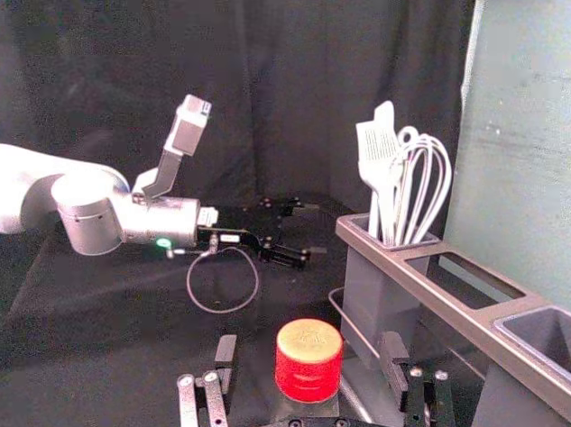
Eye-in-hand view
(1) Which one is closer to the lens, pixel 515,398 or the bottle @ 308,361, in this image?
Solution: The bottle @ 308,361 is nearer the lens.
(2) Give the depth of pixel 250,365 relative to the camera. [centimetres]
Solution: Around 35.9 cm.
(3) How much farther from the viewer is pixel 105,138 than pixel 262,396, in centimetres?
Solution: Just about 41.7 cm.
(4) I wonder if pixel 419,56 is further away from the camera than pixel 43,41. (Y/N)
Solution: Y
(5) What's the distance from my viewpoint to pixel 84,348, in centimetres?
Solution: That's 38.2 cm.
